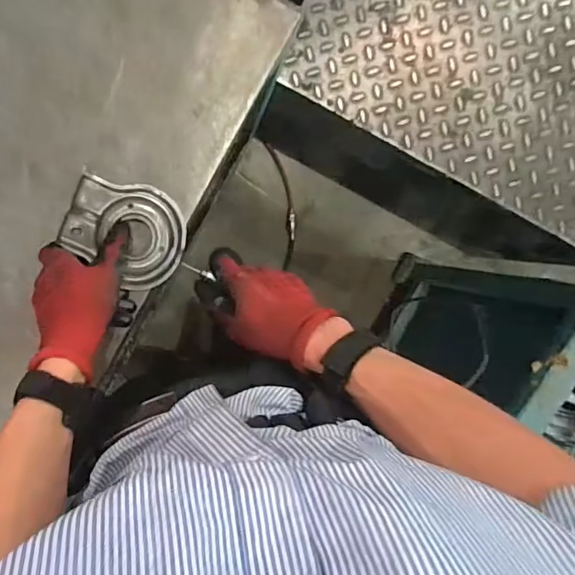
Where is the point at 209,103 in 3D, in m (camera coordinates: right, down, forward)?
(-0.082, -0.182, 0.512)

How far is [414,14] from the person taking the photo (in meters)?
0.989

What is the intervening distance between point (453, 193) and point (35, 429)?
3.832ft

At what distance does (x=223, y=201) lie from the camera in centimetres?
127.1

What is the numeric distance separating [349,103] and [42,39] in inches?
24.30

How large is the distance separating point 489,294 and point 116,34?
3.117 ft

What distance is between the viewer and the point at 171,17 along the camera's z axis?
50.6cm

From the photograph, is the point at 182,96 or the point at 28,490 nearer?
the point at 28,490

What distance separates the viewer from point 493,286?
1201 mm

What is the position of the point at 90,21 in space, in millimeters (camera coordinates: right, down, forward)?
(-197, -263, 488)

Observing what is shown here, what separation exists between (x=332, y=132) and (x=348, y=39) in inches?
12.95

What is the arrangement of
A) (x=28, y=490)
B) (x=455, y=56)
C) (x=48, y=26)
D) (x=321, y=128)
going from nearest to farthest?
1. (x=28, y=490)
2. (x=48, y=26)
3. (x=455, y=56)
4. (x=321, y=128)

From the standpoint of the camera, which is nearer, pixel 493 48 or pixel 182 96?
pixel 182 96

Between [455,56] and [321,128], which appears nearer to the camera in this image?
[455,56]

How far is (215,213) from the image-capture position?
1278 mm

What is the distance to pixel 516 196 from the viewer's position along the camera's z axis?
1059 millimetres

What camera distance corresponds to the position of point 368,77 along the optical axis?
985 millimetres

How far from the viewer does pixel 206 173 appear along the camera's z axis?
521 millimetres

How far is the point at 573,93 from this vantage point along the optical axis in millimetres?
1049

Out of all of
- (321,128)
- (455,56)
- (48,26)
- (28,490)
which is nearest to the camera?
(28,490)

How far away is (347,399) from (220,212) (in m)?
0.902

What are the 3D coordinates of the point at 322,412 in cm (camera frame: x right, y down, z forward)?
(2.2, 9.6, 40.5)

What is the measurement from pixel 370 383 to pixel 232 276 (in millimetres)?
154
